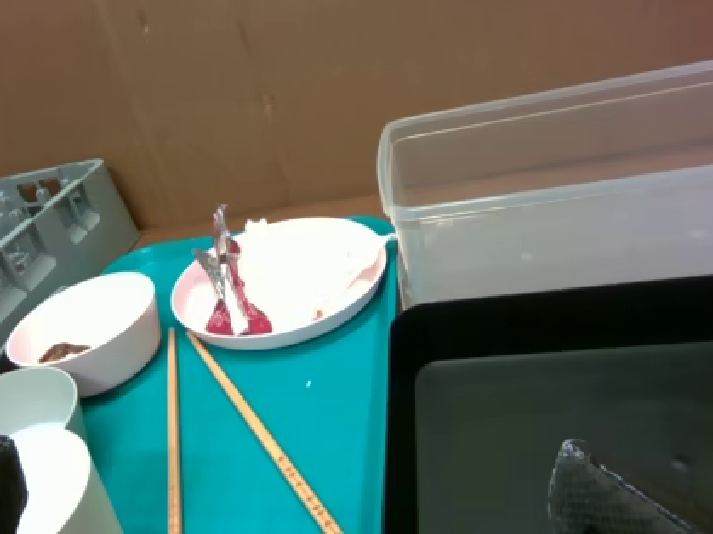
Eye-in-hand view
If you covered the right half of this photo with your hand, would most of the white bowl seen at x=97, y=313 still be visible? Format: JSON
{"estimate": "yes"}
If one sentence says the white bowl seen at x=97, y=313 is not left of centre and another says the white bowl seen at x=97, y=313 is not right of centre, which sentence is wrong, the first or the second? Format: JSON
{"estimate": "the first"}
